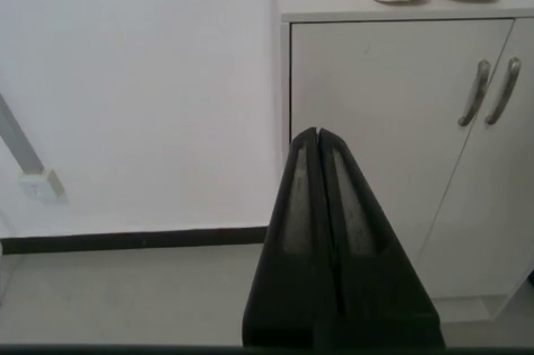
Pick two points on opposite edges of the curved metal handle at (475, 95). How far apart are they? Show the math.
Actual size ≈ 8.2 cm
Endpoints: (465, 125), (487, 62)
Size in pixels = √((487 - 465)² + (125 - 62)²) = 67 px
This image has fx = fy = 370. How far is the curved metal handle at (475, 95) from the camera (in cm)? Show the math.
Depth = focal length · actual size / size in pixels = 370 · 8.2 / 67 = 45.3 cm
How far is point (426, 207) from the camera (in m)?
0.58
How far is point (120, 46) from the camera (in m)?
0.65
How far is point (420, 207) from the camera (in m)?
0.57
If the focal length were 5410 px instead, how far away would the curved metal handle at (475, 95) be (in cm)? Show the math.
Depth = focal length · actual size / size in pixels = 5410 · 8.2 / 67 = 662.1 cm
